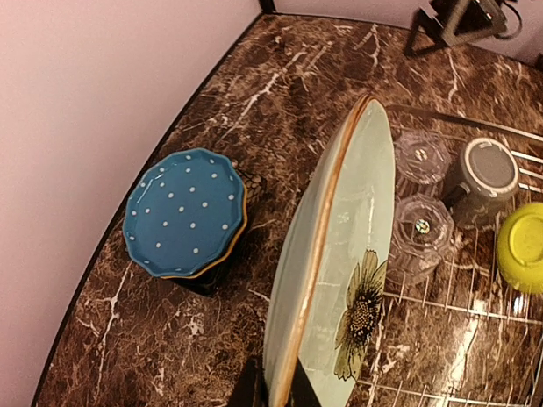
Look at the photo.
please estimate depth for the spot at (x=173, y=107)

About 59 cm.

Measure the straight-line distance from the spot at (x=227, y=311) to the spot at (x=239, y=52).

About 55 cm.

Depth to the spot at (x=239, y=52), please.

About 63 cm.

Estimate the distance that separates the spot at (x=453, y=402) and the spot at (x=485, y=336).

About 9 cm.

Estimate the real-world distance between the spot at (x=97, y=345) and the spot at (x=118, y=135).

About 37 cm.

